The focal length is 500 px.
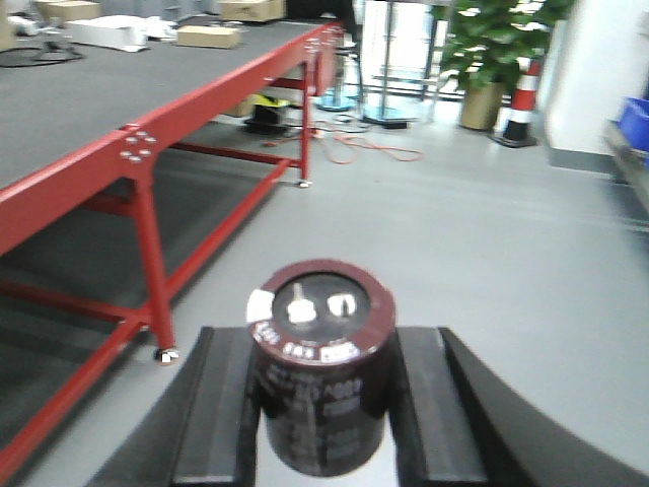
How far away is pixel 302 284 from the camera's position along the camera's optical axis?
4.27 inches

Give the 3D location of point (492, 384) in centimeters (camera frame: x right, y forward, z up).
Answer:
(3.1, 9.4, -2.9)

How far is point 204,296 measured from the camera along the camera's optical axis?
1.767 m

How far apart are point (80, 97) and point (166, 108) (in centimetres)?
20.7

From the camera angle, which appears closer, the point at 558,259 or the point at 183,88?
the point at 183,88

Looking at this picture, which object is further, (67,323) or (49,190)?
(67,323)

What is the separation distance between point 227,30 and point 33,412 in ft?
4.423

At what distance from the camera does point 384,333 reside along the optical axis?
101 mm

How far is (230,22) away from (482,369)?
2.439m

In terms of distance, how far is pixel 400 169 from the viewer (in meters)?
2.920

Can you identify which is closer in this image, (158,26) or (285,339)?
(285,339)

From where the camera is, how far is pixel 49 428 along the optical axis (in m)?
1.171

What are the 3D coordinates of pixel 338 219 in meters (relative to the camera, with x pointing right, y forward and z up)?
(0.067, 2.340, 0.034)

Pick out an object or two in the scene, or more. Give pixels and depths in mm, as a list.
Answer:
- short cylindrical capacitor (322, 381): 98 mm

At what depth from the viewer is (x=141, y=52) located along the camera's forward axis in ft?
5.449

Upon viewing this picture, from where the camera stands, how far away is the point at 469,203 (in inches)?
100.92

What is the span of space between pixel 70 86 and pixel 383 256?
129.9 centimetres

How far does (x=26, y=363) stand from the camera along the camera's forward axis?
4.741ft
